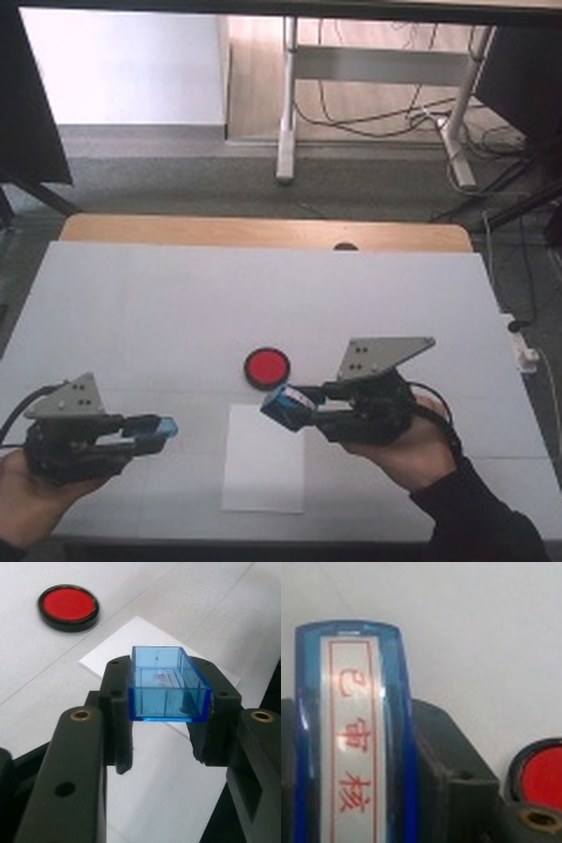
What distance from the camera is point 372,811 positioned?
8.8 centimetres

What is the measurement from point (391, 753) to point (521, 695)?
259 mm

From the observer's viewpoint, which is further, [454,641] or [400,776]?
[454,641]

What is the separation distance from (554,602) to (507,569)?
0.157ft

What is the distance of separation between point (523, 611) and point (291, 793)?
0.342 meters

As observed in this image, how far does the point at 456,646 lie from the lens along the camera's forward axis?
14.41 inches

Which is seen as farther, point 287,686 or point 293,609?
point 293,609

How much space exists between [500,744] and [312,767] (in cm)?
23.5

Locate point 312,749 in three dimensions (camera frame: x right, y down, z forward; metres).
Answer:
(-0.019, 0.008, 0.089)

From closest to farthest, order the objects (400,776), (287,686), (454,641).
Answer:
(400,776) < (287,686) < (454,641)

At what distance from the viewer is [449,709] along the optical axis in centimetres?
32.8

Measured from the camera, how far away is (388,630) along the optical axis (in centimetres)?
10.2

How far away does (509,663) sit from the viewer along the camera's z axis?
1.177ft

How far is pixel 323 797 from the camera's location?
8.7cm

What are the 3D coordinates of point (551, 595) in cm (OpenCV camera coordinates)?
(9.2, -7.9, 40.9)

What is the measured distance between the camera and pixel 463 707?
330 mm

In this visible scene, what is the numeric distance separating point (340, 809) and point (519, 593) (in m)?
0.347

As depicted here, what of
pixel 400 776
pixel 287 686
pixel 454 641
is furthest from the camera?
pixel 454 641

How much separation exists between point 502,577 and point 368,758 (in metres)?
0.354

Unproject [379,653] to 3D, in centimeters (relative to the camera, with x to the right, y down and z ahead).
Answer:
(-0.8, -0.9, 9.7)

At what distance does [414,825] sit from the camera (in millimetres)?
90

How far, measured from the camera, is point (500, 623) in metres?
0.385
